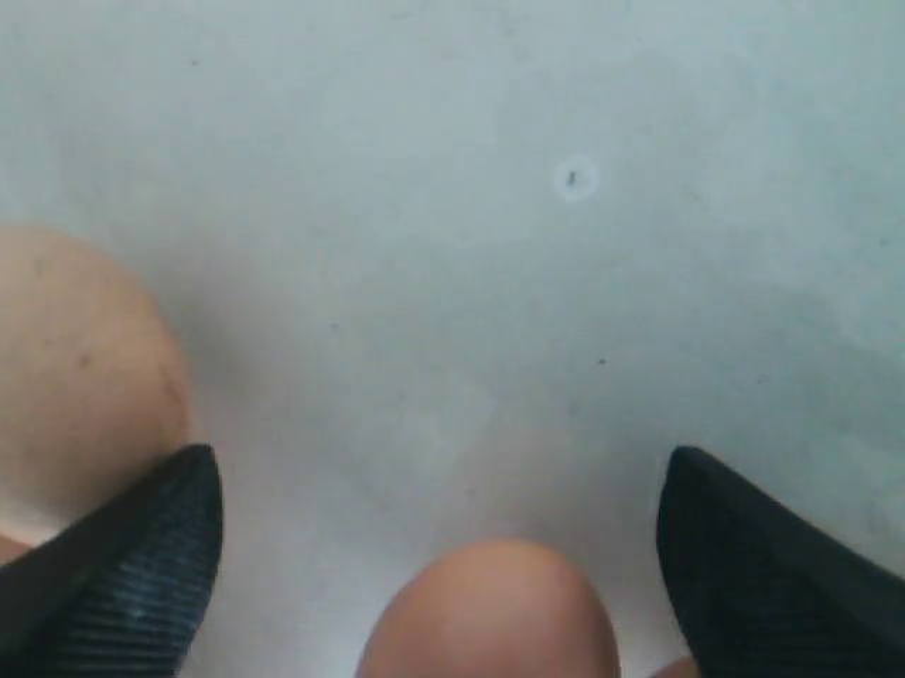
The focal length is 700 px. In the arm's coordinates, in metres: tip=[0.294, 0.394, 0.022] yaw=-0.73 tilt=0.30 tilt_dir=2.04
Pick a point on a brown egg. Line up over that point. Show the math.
Brown egg: at (501, 608)
Spot straight below the gripper: (472, 449)
Offset right in the image ≈ 0.012 m
Offset up in the image ≈ -0.006 m
Image right, in the arm's axes = (cos(yaw), sin(yaw)) = (cos(-0.73), sin(-0.73)) = (0.745, -0.667)
Image up, in the arm's axes = (-sin(yaw), cos(yaw)) = (0.667, 0.745)
Move = offset right × image right + offset up × image up = 0.012 × (0.745, -0.667) + (-0.006) × (0.667, 0.745) = (0.005, -0.012) m
New position = tip + move = (0.294, 0.394) + (0.005, -0.012) = (0.299, 0.382) m
Length of the move = √(0.005² + (-0.012)²) = 0.013 m
Lined up to begin with (within 0.02 m)? 0.013 < 0.02, so yes
